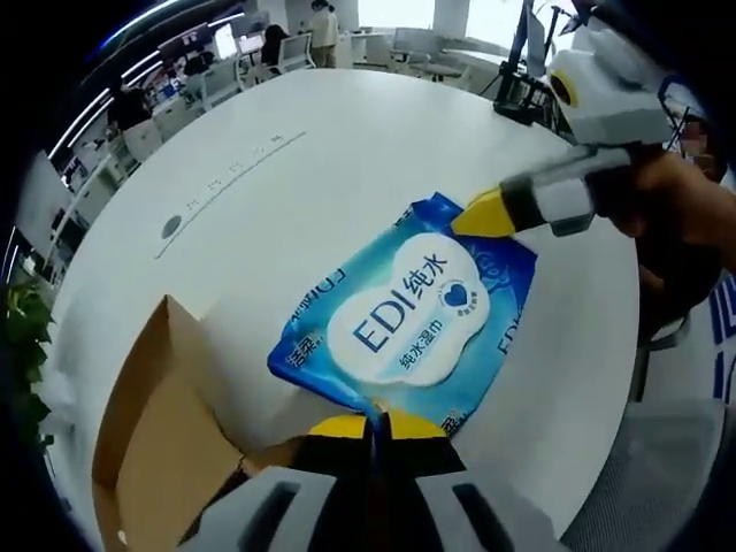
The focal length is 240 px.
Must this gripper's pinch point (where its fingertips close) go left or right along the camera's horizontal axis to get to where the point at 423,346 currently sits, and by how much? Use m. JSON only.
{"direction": "right", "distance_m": 0.026}

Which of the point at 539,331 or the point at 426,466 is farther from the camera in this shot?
the point at 539,331

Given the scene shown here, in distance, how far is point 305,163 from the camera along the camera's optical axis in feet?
0.872

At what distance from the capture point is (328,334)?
126 millimetres

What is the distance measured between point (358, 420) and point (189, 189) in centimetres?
41.1

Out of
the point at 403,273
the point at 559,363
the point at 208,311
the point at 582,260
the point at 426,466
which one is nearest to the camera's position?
the point at 426,466

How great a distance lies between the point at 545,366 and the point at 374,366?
15.3cm

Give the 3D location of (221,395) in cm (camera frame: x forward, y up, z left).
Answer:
(15.8, -7.8, 13.0)

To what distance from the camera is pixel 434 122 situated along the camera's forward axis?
316 mm

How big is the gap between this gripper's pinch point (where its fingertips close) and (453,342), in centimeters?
5.1

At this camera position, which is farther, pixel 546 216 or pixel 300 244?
pixel 300 244

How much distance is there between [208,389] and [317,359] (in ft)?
0.424

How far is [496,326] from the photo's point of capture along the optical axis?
13.8 centimetres

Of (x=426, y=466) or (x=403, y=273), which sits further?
(x=403, y=273)

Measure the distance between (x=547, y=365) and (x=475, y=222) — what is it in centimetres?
13.7

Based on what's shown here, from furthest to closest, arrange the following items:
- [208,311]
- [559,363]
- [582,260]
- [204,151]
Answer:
[204,151] > [582,260] > [208,311] > [559,363]

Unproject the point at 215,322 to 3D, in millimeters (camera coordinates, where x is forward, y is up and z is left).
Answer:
(183, -20, 148)

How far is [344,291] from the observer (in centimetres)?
13.7

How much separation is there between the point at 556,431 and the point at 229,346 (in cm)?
28.8

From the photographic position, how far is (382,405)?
114 mm

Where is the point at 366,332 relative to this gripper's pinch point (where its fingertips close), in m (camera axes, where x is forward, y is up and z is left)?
(0.004, 0.033, 0.005)

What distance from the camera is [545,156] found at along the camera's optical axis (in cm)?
29.9

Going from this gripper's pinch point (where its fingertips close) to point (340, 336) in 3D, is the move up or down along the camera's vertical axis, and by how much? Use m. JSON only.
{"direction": "up", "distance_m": 0.032}

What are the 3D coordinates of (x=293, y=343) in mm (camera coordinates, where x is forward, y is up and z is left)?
(121, -22, 45)

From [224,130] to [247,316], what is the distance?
477 mm

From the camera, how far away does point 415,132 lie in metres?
0.297

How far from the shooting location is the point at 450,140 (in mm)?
291
